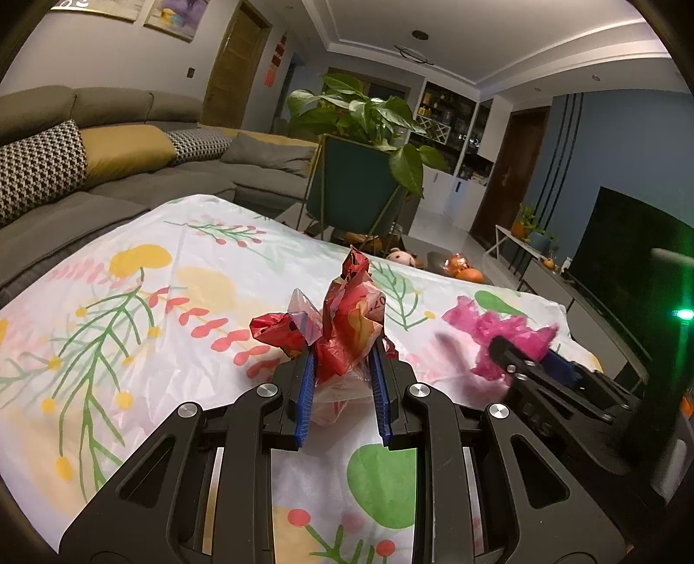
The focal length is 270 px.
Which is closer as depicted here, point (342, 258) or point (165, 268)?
point (165, 268)

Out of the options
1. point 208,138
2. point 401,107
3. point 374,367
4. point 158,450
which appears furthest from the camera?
point 208,138

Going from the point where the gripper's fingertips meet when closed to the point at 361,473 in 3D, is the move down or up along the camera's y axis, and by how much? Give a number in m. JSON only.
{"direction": "down", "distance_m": 0.066}

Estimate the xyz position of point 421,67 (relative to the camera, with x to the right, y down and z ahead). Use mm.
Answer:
(1307, -3584, 3319)

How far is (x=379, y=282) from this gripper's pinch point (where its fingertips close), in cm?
17.8

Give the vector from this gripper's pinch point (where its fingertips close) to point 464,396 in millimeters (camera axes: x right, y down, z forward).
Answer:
(91, 56, 42)

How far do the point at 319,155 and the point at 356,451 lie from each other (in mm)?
422

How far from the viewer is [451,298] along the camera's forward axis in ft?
1.03

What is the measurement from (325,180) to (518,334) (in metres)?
0.36

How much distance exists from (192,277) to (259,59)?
351.1 cm

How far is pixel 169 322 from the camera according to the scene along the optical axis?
0.464ft

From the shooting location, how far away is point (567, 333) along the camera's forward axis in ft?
0.97

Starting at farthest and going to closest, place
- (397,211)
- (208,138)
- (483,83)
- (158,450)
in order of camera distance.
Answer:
(483,83), (208,138), (397,211), (158,450)

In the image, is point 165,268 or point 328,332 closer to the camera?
point 328,332

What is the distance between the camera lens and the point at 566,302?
4.408 feet

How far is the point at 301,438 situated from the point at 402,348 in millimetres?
159

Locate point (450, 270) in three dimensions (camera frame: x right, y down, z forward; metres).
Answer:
(0.295, -0.018, 0.703)

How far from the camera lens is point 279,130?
351.6 centimetres

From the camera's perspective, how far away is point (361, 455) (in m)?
0.12

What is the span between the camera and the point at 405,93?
3711 mm

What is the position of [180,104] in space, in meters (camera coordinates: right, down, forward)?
(-1.179, -1.239, 1.319)

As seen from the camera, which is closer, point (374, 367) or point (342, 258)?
point (374, 367)

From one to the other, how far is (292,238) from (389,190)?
18.4 cm

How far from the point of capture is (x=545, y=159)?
7.227ft

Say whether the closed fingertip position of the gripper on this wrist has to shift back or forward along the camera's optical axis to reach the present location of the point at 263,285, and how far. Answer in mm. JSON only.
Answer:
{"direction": "forward", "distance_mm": 94}

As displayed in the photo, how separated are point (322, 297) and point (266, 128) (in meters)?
4.11

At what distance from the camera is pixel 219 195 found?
3.660ft
